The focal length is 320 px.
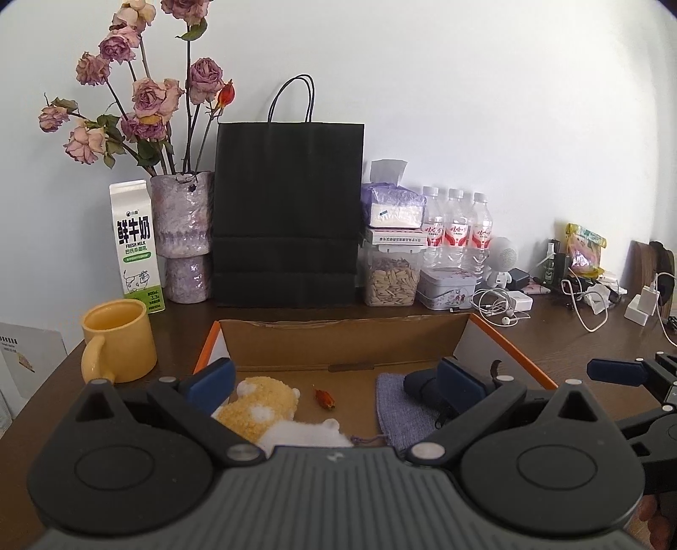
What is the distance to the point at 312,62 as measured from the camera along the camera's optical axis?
52.5 cm

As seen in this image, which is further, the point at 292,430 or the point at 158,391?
the point at 292,430

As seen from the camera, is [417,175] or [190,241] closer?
[190,241]

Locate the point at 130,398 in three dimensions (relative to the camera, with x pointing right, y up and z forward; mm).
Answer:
(-63, -36, 78)

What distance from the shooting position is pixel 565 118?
0.607 m

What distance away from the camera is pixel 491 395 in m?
0.082

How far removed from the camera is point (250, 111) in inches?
21.49

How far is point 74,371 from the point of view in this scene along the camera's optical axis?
31.0cm

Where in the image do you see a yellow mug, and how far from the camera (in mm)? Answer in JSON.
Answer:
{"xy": [120, 339], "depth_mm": 299}

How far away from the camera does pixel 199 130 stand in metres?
0.528

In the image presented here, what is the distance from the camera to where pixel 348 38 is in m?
0.512

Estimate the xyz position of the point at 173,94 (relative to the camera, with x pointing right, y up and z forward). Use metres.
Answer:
(-0.238, 0.276, 0.357)

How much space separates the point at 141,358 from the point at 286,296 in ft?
0.937

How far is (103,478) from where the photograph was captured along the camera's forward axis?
40 millimetres

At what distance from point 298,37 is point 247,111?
19.4 centimetres

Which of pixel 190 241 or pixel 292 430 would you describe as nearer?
pixel 292 430

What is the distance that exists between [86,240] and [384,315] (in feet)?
2.300

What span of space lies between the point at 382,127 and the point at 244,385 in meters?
0.549
